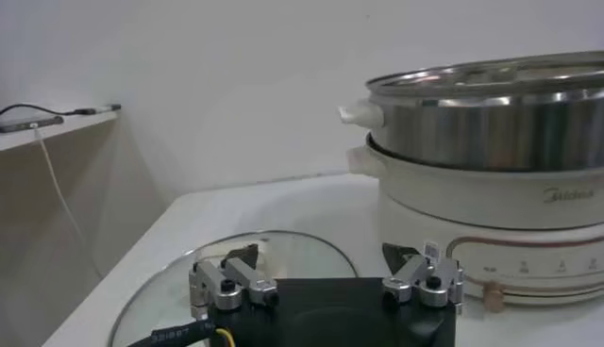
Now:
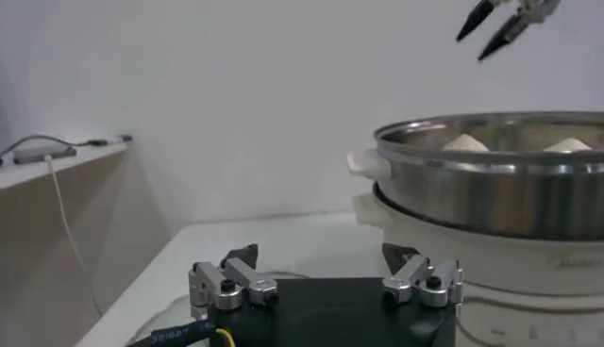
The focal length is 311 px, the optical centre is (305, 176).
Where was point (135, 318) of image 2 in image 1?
[135, 278]
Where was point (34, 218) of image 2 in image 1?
[28, 192]
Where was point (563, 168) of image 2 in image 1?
[559, 95]
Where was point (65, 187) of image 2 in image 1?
[56, 157]
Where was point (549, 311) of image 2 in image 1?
[541, 245]
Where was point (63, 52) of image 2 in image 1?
[39, 15]
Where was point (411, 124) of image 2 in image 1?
[404, 76]
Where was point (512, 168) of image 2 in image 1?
[507, 99]
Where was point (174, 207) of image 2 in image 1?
[169, 176]
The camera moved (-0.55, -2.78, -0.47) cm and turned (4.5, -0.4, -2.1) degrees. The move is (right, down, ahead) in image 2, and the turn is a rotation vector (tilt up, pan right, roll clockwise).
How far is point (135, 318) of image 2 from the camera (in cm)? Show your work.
Same point in image 1: (135, 278)
Lens distortion: small
Without the rotation = (135, 278) rotated by (-4.5, 0.4, 2.1) degrees = (129, 299)
Parallax in y = 299 - 318 = -19 px
Pixels from centre = 299 - 176 = 123 px
Depth = (focal length · move down - pixels from centre · move ahead) / parallax = (311 · (-2.78) - 123 · (-0.47)) / (-19) = (-864.58 - (-57.81)) / (-19) = -806.77 / (-19) = 42.5 cm
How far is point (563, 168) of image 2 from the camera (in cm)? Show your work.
Same point in image 1: (559, 95)
Lens distortion: small
Without the rotation = (559, 95) rotated by (-4.5, 0.4, 2.1) degrees = (561, 129)
Parallax in y = 129 - 168 = -39 px
Pixels from centre = 129 - 176 = -47 px
Depth = (focal length · move down - pixels from centre · move ahead) / parallax = (311 · (-2.78) - (-47) · (-0.47)) / (-39) = (-864.58 - 22.09) / (-39) = -886.67 / (-39) = 22.7 cm
